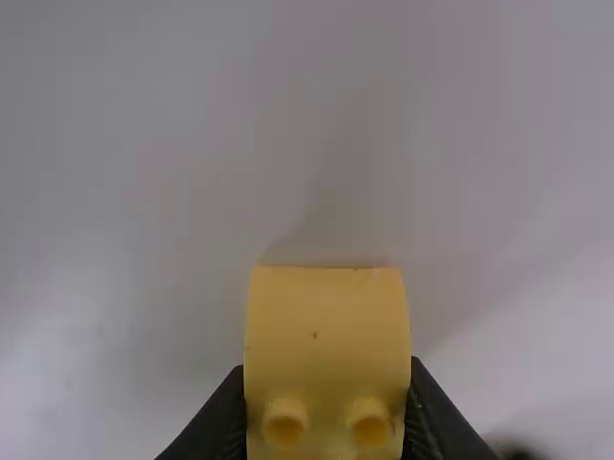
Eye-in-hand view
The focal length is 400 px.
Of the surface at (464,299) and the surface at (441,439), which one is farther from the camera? the surface at (464,299)
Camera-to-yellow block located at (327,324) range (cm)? 7.8 cm
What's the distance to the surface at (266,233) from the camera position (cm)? 8.6 cm
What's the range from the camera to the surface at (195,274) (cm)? 9.0 cm
